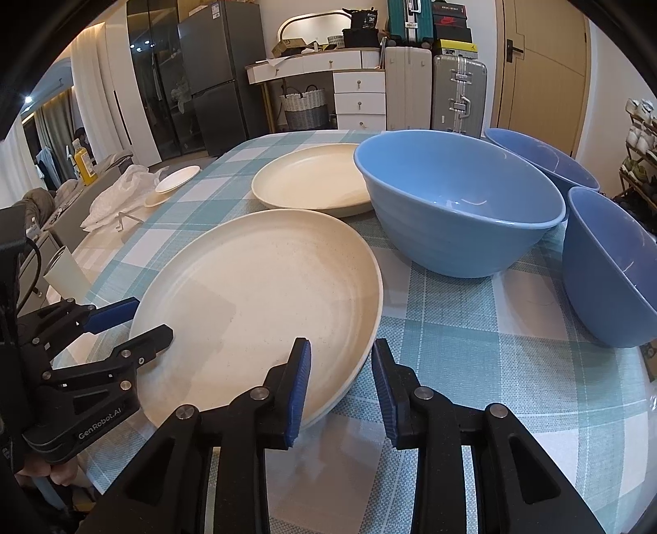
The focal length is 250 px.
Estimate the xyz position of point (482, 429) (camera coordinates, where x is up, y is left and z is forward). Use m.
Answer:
(-0.046, -0.045, 0.060)

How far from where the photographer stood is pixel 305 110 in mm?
1795

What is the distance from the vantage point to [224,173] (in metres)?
0.451

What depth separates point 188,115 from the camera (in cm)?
193.5

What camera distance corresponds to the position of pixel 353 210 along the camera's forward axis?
26.8cm

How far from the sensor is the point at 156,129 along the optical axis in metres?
2.078

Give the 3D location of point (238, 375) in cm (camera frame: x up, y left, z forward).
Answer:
(-6.3, 7.1, 15.7)

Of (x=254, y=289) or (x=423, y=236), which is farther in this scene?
(x=254, y=289)

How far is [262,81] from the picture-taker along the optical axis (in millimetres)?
1584

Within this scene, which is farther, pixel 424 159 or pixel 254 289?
pixel 424 159

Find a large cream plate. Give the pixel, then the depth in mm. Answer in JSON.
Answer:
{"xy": [263, 312], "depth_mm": 188}

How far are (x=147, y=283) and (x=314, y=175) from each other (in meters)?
0.291

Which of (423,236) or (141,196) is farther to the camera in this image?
(141,196)

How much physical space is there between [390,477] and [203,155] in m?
3.210

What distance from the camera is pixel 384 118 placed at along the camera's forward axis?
5.531 ft

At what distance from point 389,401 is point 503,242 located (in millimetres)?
123

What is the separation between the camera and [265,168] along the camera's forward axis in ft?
1.176

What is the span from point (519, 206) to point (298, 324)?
239 mm
